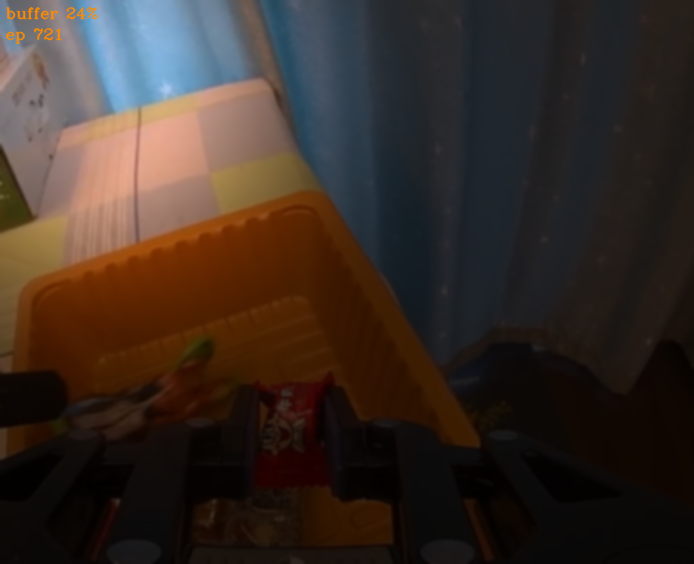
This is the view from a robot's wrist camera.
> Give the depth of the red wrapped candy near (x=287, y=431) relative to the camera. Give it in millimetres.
125
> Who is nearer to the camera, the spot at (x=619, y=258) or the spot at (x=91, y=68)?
spot at (x=91, y=68)
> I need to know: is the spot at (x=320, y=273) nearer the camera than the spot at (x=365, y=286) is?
nope
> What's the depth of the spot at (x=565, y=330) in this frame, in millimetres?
1171
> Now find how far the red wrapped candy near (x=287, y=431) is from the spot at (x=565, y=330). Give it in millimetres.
1173
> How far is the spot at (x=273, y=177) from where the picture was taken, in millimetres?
495
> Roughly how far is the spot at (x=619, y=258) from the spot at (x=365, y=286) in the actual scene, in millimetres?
865
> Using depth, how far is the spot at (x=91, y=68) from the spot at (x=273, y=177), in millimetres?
387
